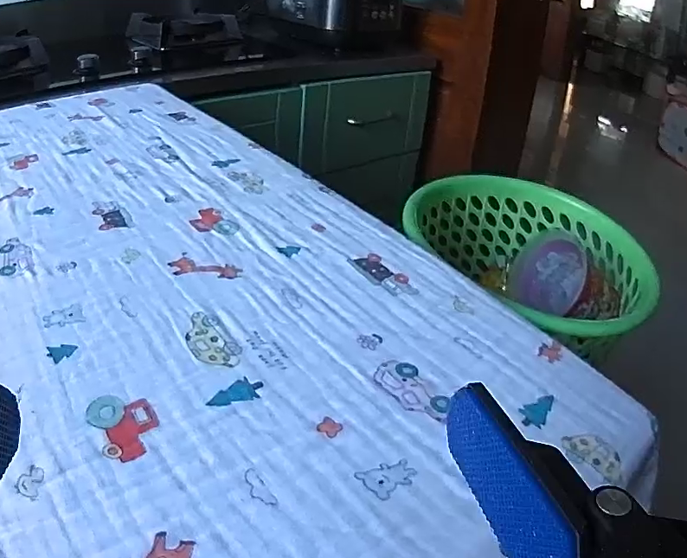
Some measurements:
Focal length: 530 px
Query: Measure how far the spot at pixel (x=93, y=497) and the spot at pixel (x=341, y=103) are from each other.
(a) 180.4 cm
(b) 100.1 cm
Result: b
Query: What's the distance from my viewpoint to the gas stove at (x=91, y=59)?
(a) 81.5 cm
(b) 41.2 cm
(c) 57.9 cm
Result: a
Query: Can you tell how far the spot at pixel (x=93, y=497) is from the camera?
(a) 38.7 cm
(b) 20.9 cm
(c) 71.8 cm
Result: b
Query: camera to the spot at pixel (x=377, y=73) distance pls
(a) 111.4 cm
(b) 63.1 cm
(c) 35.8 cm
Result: a
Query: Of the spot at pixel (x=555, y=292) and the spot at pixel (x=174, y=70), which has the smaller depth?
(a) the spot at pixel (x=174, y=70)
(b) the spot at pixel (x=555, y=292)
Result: b
